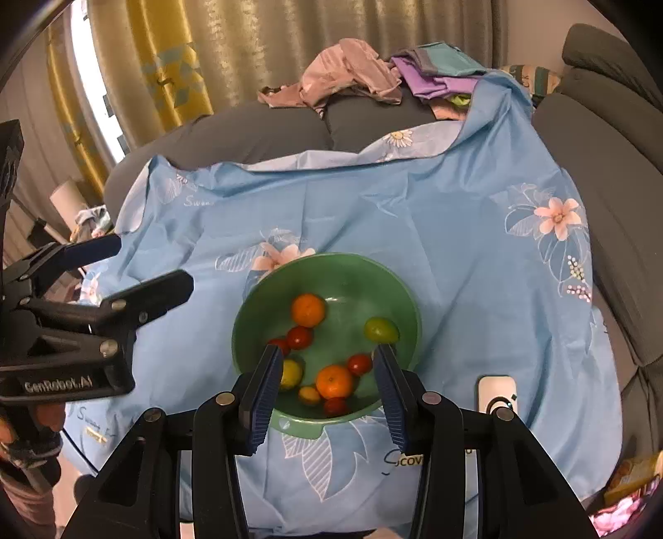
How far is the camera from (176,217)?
573mm

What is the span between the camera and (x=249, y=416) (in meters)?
0.067

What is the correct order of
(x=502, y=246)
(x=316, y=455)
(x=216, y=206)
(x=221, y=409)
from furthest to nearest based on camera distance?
(x=216, y=206) > (x=502, y=246) > (x=316, y=455) > (x=221, y=409)

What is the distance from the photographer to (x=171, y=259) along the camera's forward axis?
0.443 m

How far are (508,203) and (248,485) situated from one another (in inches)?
25.95

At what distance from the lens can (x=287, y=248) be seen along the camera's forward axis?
0.429 meters

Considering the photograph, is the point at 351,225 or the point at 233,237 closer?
the point at 351,225

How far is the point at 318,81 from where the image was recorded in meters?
0.471

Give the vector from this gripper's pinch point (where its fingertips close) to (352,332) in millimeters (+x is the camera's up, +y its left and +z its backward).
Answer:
(-26, -28, -200)

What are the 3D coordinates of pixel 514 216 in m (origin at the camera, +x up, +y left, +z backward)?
(0.142, -0.387, -0.420)

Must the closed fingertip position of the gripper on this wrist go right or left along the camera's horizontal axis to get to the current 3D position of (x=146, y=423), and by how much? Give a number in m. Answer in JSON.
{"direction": "left", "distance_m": 0.057}

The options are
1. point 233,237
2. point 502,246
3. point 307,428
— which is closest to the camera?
point 307,428

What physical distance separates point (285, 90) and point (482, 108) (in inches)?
20.05

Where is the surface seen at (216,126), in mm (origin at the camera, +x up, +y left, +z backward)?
(420, 302, -537)

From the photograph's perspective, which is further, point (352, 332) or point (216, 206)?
point (216, 206)

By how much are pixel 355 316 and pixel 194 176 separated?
1.703 ft

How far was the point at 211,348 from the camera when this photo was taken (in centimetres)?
34.4

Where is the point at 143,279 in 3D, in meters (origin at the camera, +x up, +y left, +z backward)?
(0.011, 0.399, -0.441)

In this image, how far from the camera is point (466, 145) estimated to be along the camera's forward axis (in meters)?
0.463

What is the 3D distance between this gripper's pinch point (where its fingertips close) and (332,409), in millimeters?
147

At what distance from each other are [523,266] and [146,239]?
33.73 inches

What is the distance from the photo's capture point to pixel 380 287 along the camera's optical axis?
31.0cm

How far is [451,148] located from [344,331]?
1.515 ft

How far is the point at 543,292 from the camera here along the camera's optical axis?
1.030 feet

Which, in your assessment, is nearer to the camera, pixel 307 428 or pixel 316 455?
pixel 307 428

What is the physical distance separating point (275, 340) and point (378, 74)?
1.889 ft

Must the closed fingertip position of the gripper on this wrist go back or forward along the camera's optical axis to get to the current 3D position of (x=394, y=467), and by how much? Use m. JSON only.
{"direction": "forward", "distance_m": 0.080}
